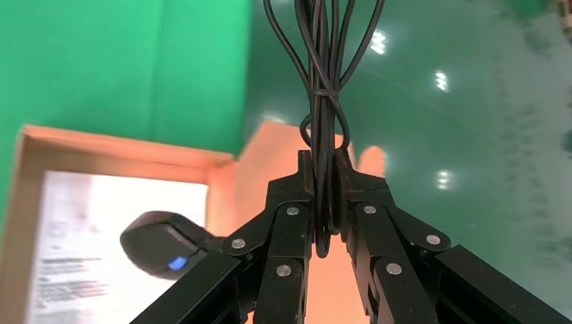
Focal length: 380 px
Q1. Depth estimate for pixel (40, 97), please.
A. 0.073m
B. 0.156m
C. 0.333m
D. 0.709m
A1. C

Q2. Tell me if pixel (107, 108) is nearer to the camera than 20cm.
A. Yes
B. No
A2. B

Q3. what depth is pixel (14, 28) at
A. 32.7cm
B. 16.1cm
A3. A

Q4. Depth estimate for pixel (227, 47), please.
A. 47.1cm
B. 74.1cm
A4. A

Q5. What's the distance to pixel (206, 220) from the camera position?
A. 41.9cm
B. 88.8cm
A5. A

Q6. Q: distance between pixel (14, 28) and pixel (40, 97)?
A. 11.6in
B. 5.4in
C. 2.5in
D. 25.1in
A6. C

